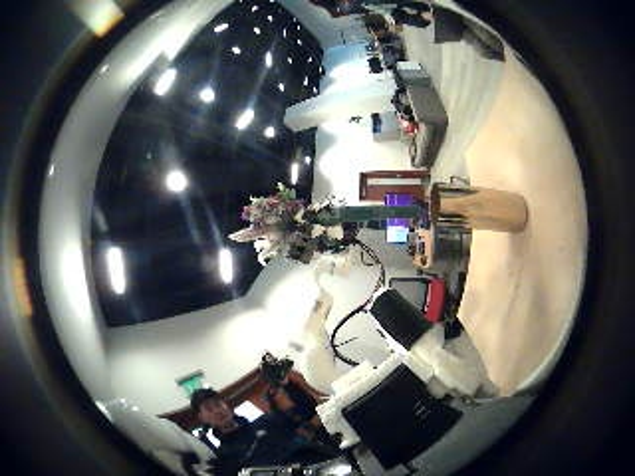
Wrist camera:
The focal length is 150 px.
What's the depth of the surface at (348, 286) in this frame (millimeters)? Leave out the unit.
2347

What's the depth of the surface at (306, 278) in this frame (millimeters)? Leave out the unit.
2616

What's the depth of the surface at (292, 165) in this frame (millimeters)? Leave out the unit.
4031

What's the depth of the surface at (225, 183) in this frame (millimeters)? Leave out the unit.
2506

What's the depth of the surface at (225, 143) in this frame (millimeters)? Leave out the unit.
2341

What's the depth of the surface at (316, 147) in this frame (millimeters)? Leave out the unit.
4598

